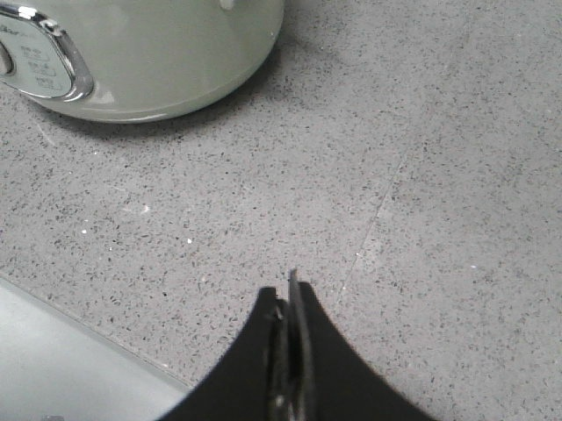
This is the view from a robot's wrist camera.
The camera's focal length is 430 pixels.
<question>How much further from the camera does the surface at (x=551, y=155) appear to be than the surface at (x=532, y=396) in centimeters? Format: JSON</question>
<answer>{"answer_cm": 8.9}</answer>
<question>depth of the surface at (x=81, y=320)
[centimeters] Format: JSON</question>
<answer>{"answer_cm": 27.3}</answer>
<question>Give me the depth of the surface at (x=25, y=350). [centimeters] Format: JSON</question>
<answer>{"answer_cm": 26.3}</answer>
